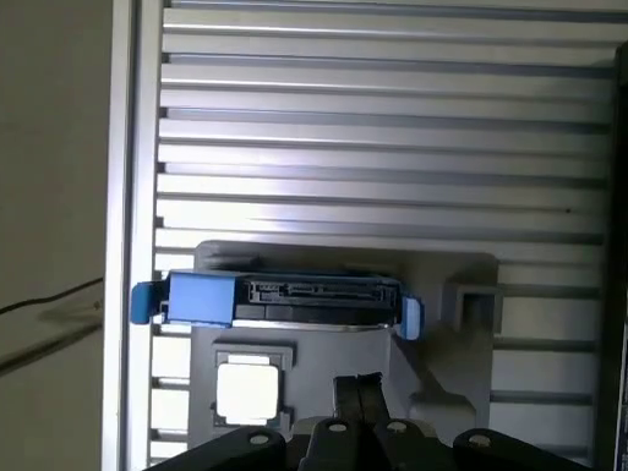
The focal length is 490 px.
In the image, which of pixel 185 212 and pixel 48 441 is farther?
pixel 48 441

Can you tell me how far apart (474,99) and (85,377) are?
3.771 ft

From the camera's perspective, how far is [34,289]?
1.188 m

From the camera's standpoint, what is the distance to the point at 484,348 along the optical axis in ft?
1.145

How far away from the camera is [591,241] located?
356mm

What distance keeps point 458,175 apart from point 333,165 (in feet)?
0.302

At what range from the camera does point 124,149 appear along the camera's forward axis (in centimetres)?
36.2

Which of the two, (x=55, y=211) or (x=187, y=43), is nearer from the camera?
(x=187, y=43)

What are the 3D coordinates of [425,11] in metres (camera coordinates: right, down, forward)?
(0.082, -0.165, 0.358)

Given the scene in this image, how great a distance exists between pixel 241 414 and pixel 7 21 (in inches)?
51.52

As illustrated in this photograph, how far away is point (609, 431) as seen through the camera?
0.338 metres

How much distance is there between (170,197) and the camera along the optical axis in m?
0.362

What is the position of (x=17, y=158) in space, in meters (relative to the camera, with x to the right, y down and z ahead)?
(-0.736, -0.191, 1.205)

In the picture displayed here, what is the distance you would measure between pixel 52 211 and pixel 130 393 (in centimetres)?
99.1

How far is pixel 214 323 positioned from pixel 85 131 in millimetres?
1162

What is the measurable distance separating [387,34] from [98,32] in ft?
3.554

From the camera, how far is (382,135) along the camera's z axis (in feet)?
1.173

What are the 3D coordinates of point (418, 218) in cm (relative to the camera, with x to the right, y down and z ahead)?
(7.6, -1.2, 35.7)

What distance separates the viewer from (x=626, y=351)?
13.12 inches

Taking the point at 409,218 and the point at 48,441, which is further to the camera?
the point at 48,441

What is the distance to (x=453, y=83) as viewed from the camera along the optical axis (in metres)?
0.358
